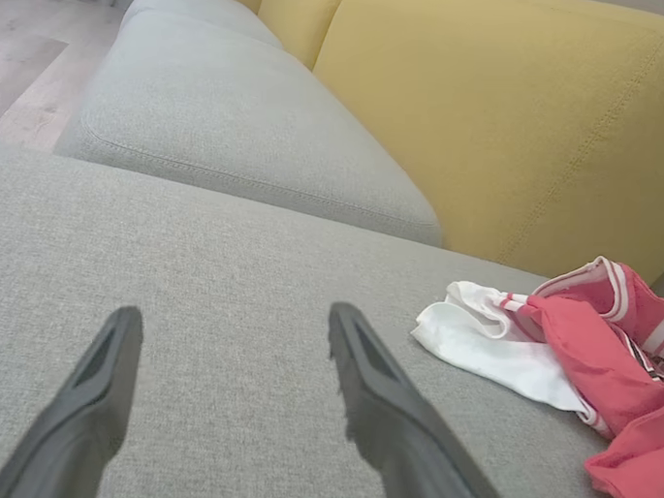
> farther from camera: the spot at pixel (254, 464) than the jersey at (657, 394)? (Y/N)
N
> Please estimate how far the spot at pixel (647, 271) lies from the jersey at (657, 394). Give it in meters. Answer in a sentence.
The spot at pixel (647, 271) and the jersey at (657, 394) are 0.560 meters apart.
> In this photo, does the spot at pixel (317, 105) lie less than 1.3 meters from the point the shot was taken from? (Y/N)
Y
